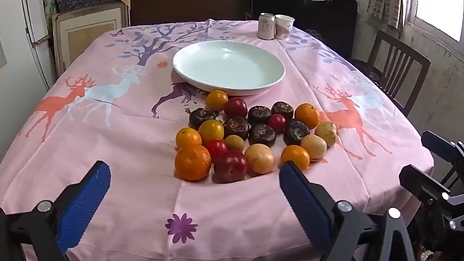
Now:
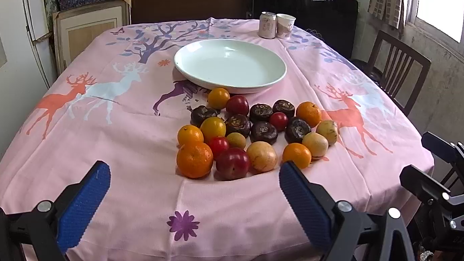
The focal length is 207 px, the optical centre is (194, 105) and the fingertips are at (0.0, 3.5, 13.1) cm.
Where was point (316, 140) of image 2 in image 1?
[315, 142]
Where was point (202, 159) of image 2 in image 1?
[200, 161]
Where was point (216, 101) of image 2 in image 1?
[214, 103]
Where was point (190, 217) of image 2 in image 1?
[188, 219]
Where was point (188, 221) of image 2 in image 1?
[186, 224]
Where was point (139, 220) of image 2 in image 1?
[137, 222]
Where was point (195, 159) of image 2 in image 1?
[193, 162]
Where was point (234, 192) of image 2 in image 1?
[232, 194]
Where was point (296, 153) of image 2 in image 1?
[294, 155]
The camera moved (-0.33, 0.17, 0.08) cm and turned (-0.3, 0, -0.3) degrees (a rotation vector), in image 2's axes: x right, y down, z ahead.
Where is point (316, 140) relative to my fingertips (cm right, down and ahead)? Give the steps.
In image 1: (315, 142)
Lens distortion: too large to triangulate
Depth by eye ≈ 24.8 cm
Right of the camera ≈ 17.0 cm
Down from the camera ≈ 4.8 cm
From the fingertips = (right, down, depth) − fingertips = (17.0, 4.8, 24.8) − (0.0, 3.5, 13.1) = (17.0, 1.3, 11.7) cm
Between the fingers? no
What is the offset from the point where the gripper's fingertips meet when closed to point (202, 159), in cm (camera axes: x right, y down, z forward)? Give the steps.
In image 1: (200, 161)
Lens distortion: small
Without the rotation = (200, 161) rotated by (0.3, 0, 0.3) degrees = (200, 160)
Parallax in x = 200 − 202 = -2 px, too small to triangulate
Depth by eye ≈ 23.5 cm
Right of the camera = (x − centre x) × depth ÷ focal length = (202 − 194) × 23.5 ÷ 207 = 0.9 cm
Down from the camera = (y − centre y) × depth ÷ focal length = (159 − 105) × 23.5 ÷ 207 = 6.1 cm
From the fingertips = (right, down, depth) − fingertips = (0.9, 6.1, 23.5) − (0.0, 3.5, 13.1) = (0.9, 2.6, 10.4) cm
Between the fingers? no
